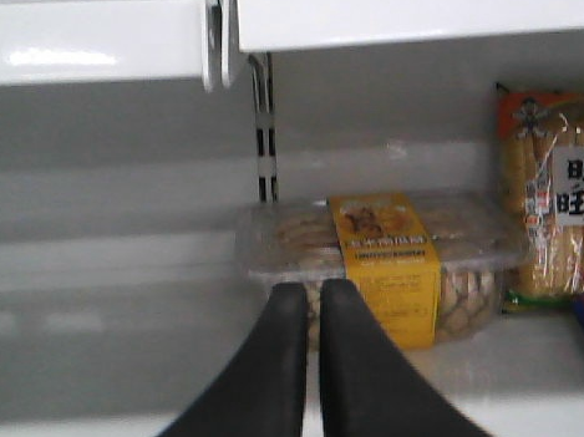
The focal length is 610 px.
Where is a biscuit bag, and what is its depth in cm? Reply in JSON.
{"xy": [563, 181], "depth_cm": 55.3}
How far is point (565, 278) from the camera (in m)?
0.552
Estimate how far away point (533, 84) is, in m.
0.590
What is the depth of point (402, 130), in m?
0.601
